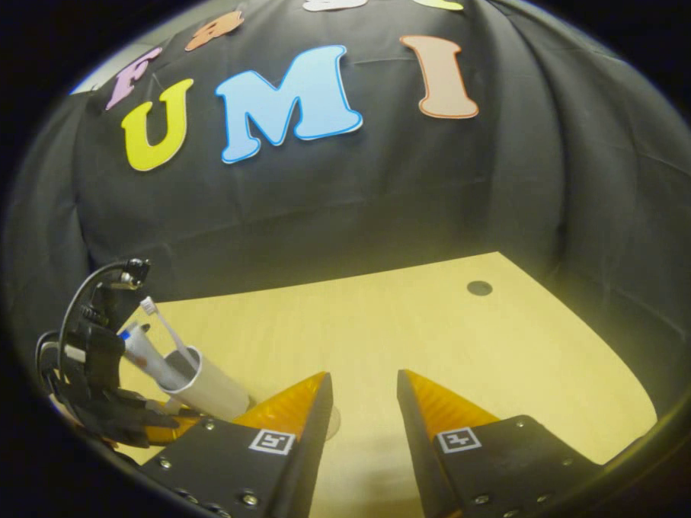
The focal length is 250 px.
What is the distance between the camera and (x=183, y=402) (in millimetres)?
185

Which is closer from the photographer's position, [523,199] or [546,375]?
[546,375]

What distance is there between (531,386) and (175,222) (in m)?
0.880

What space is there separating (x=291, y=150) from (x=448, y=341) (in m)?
0.542

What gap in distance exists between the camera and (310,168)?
1.717 ft

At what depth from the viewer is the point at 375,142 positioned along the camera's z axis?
483mm

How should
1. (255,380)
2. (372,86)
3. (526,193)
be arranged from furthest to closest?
(526,193) > (372,86) > (255,380)

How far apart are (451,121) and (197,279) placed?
33.07 inches

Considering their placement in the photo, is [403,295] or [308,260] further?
[308,260]

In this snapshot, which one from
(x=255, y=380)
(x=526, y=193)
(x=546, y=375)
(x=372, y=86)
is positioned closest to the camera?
(x=546, y=375)

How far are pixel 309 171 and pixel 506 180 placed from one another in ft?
1.579

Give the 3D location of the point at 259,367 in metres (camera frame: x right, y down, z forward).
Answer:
(-0.145, 0.198, 0.349)

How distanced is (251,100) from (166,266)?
1.961 feet

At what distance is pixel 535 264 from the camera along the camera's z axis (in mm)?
561

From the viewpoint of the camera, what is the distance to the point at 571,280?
456 mm

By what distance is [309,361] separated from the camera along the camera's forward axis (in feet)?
1.164

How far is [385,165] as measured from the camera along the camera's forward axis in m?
0.507

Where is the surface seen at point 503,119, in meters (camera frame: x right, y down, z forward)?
(0.378, -0.400, 0.419)

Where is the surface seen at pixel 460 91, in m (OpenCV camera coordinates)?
(0.256, -0.458, 0.402)

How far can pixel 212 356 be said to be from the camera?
0.378 metres

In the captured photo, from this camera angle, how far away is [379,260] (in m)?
0.613

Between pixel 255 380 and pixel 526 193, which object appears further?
pixel 526 193

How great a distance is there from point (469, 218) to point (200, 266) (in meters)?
0.759
